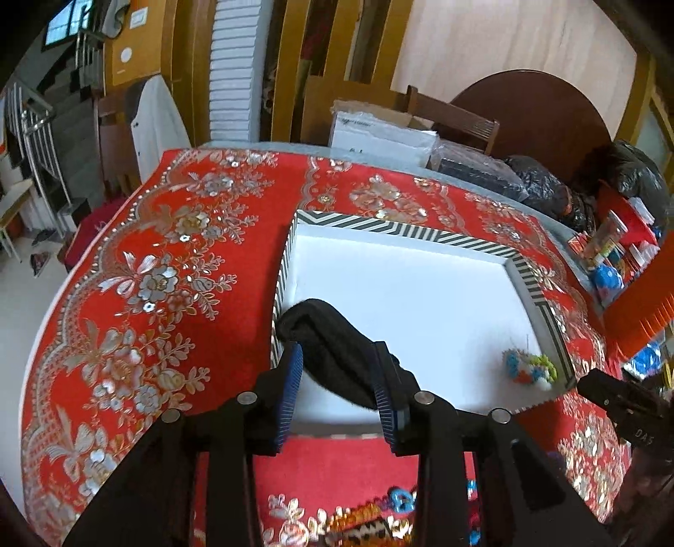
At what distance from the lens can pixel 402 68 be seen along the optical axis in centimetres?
75.2

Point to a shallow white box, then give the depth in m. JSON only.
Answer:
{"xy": [405, 236], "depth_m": 0.308}

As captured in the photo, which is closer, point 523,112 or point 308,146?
point 308,146

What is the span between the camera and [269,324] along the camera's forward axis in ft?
0.739

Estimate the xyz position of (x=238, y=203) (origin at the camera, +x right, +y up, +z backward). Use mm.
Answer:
(-140, 113, -335)

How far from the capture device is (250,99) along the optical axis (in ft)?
2.548

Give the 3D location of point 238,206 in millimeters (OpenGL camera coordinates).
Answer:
(-137, 106, -329)

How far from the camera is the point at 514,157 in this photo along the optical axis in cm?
67.0

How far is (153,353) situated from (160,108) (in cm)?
92.3

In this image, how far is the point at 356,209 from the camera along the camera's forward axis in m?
0.368

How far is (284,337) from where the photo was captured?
187 millimetres

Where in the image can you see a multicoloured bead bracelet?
[531, 370]

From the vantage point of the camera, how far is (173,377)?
174 mm

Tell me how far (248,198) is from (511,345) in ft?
1.302

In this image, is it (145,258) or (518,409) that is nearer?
(518,409)

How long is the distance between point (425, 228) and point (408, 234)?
2.2cm

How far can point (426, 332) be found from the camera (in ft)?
0.805

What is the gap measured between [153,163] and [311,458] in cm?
104.3

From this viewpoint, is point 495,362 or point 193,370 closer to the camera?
point 193,370
